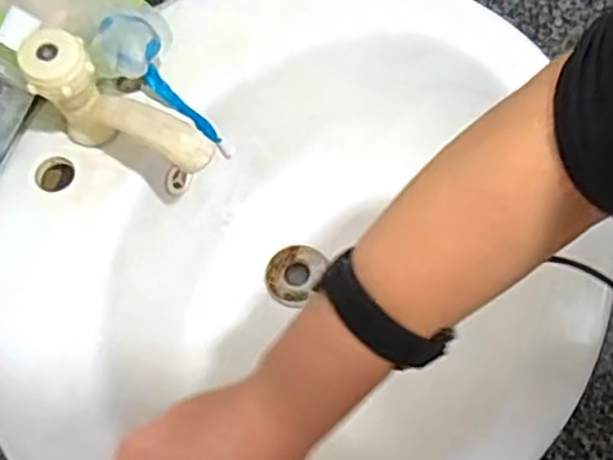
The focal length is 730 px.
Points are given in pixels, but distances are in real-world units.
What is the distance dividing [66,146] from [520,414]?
393 mm

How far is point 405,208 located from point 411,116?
308 millimetres

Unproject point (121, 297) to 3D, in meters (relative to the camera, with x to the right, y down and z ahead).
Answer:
(-0.133, 0.050, 0.557)

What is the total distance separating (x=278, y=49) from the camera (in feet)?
2.048

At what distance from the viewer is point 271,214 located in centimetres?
68.1

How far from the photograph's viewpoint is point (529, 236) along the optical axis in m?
0.325

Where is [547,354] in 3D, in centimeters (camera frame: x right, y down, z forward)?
(17.0, 8.7, 49.0)

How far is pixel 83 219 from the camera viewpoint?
1.819 feet

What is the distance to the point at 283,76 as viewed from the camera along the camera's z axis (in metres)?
0.630

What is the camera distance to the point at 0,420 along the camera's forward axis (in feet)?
1.670

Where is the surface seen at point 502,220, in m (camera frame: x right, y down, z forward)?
(0.090, -0.004, 0.322)

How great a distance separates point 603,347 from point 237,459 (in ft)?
0.884

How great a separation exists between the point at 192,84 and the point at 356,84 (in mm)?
136

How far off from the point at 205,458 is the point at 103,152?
10.78 inches

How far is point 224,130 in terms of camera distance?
2.074ft

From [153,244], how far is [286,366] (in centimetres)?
24.0

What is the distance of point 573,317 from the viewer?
1.609 ft

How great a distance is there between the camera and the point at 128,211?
0.573 meters
